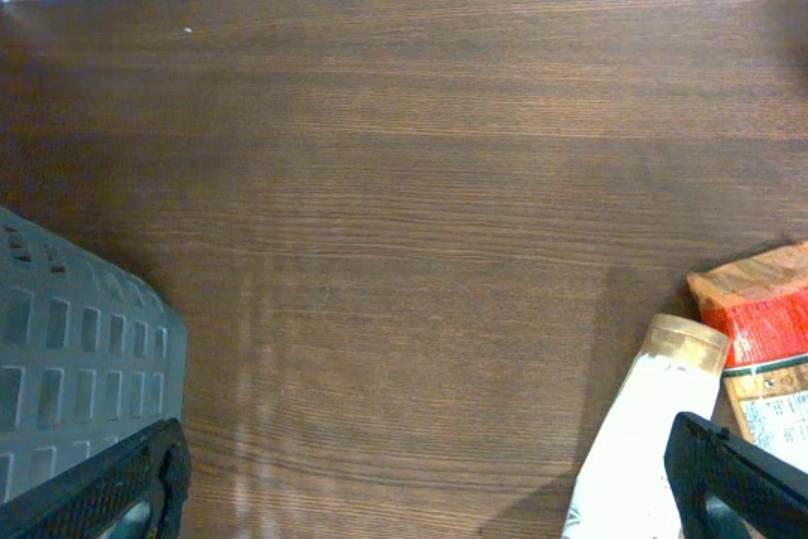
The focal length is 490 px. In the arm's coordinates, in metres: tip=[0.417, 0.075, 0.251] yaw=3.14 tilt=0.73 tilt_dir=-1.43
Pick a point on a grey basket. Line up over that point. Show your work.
Grey basket: at (68, 336)
Spot straight below the gripper: (474, 414)
Offset right in the picture ≈ -0.200 m
Offset up in the picture ≈ 0.038 m
Picture right, in the arm's axes = (cos(yaw), sin(yaw)) = (cos(3.14), sin(3.14)) = (-1.000, 0.002)
Picture up, in the arm's axes = (-sin(yaw), cos(yaw)) = (-0.002, -1.000)
Move = offset right × picture right + offset up × picture up = -0.200 × (-1.000, 0.002) + 0.038 × (-0.002, -1.000) = (0.200, -0.038) m
New position = tip + move = (0.417, 0.075) + (0.200, -0.038) = (0.617, 0.037) m
Distance to move = √(0.200² + (-0.038)²) = 0.204 m
Lined up before the move (within 0.02 m)? 0.204 ≥ 0.02, so no
